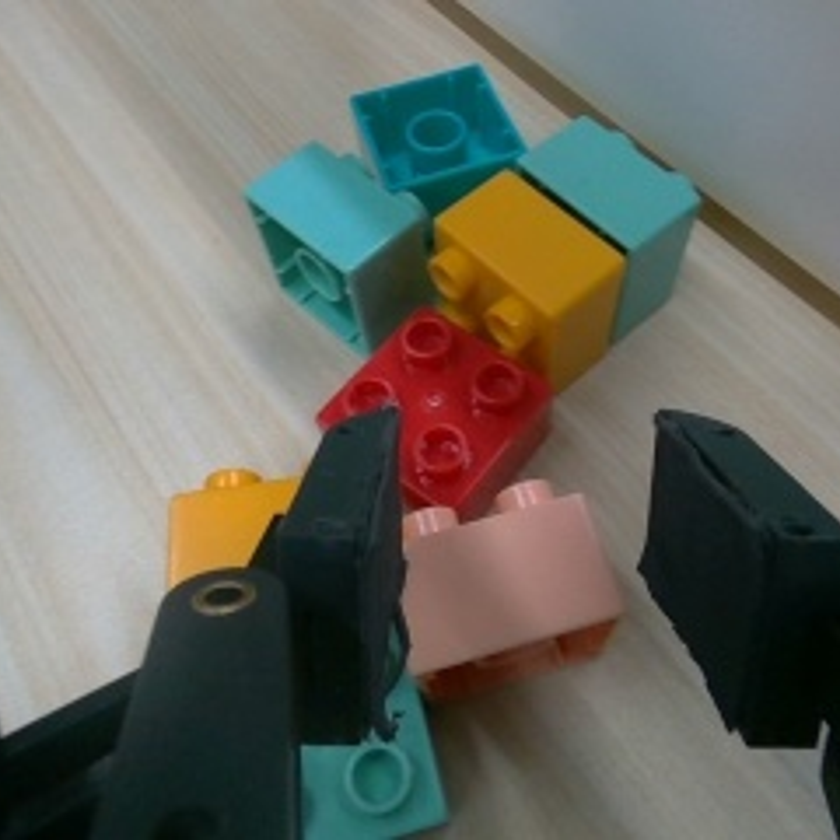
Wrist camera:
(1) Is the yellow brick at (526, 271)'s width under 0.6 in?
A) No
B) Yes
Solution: A
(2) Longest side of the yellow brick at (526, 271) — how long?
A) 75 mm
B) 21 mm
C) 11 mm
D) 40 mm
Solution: D
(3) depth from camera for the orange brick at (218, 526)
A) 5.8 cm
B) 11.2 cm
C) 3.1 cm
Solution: B
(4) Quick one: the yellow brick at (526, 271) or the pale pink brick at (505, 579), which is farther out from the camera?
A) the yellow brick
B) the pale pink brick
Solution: A
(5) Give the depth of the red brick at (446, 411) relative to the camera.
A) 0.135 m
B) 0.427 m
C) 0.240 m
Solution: A
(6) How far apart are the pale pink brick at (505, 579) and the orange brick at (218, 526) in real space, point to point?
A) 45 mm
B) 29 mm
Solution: A
